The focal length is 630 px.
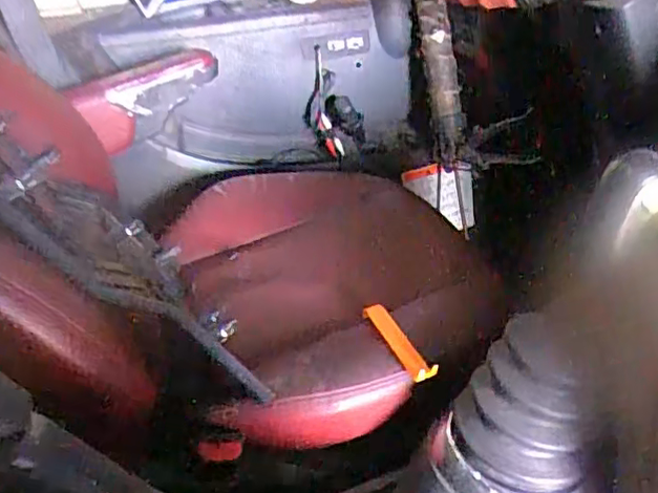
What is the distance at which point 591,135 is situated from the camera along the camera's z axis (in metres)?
1.062

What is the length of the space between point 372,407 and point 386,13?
750 millimetres

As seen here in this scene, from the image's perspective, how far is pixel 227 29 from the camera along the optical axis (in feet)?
3.555

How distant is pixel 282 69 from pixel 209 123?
17.0 cm

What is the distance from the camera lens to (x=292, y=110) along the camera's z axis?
119.8cm

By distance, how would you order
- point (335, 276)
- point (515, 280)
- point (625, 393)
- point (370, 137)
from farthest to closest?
point (370, 137)
point (335, 276)
point (515, 280)
point (625, 393)

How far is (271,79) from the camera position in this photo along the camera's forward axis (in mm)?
1162

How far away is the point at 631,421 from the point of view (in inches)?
17.94

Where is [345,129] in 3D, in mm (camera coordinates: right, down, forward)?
(36, -222, 1208)

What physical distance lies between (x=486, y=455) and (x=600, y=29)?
0.552 meters

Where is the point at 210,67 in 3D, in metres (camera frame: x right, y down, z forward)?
(-0.174, -0.270, 0.996)

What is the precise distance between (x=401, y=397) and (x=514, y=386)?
0.154 metres

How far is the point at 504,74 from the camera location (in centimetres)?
101.0

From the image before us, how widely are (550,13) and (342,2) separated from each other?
48.6 cm

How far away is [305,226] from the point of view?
3.264 feet

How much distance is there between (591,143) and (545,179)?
0.123 metres

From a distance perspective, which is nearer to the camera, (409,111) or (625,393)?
(625,393)

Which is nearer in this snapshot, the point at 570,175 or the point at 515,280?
the point at 515,280

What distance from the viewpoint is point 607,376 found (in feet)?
1.501

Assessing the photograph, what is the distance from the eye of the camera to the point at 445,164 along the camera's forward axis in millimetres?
1210

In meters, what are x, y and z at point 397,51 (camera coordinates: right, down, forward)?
(0.132, -0.367, 1.187)

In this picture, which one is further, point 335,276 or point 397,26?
point 397,26

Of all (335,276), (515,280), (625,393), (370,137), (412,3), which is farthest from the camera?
(370,137)
